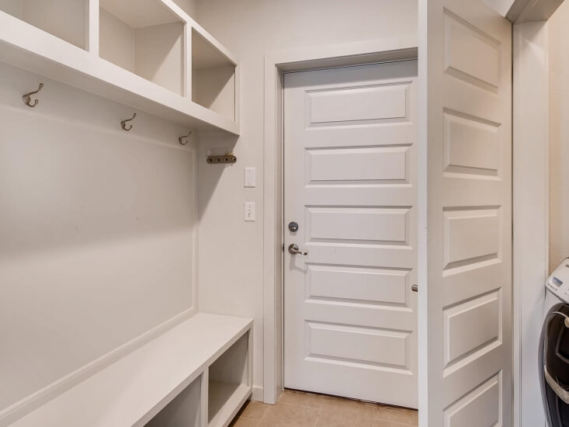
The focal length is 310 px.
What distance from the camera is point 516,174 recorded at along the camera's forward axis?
1.36m

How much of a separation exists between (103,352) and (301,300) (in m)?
1.10

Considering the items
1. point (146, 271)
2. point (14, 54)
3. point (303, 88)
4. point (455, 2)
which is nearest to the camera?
point (14, 54)

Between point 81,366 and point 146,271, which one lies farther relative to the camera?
point 146,271

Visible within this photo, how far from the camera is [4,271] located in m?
1.03

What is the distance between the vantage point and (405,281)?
5.88ft

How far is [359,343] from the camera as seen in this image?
6.16ft

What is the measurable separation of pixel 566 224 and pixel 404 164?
0.78 meters

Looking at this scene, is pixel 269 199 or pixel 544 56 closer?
pixel 544 56

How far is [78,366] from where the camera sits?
1270 millimetres

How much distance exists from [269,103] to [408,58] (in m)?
0.85

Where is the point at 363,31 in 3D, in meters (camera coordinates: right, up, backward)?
(0.46, 1.05, -1.75)

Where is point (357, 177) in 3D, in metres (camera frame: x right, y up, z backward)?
(0.44, 0.22, -1.84)

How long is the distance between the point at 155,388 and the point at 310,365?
103cm

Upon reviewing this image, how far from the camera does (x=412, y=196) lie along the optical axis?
5.77ft

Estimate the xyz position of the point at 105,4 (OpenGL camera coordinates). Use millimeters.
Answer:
(-794, 933, -1377)

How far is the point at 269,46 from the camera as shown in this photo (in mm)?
1902

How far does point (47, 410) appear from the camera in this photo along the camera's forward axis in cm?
111

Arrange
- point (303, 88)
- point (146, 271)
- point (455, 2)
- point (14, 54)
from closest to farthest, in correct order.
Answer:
1. point (14, 54)
2. point (455, 2)
3. point (146, 271)
4. point (303, 88)

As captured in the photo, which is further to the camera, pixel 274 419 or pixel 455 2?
pixel 274 419

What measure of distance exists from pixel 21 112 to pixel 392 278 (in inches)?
73.4

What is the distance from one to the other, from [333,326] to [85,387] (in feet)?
4.27

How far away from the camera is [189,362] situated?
144 centimetres
